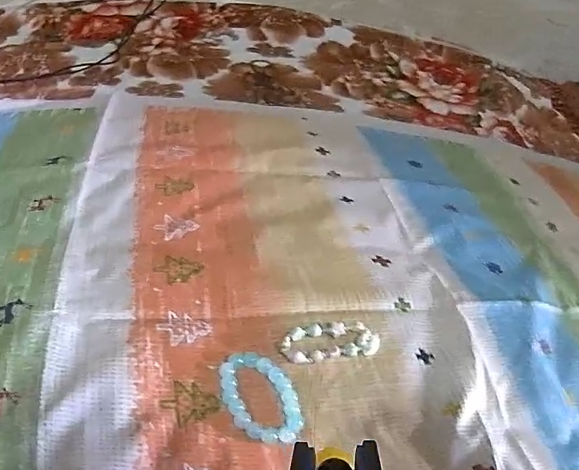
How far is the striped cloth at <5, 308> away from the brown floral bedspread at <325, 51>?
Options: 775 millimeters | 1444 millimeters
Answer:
775 millimeters
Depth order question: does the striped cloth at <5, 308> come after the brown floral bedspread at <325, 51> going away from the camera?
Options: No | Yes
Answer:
No
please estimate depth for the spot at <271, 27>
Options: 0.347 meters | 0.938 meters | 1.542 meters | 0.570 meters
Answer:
0.938 meters
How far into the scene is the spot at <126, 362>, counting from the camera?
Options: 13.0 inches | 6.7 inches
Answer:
13.0 inches
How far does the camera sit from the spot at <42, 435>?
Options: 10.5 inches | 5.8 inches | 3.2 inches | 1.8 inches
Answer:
10.5 inches
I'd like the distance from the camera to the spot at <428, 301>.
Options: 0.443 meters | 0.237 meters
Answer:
0.443 meters
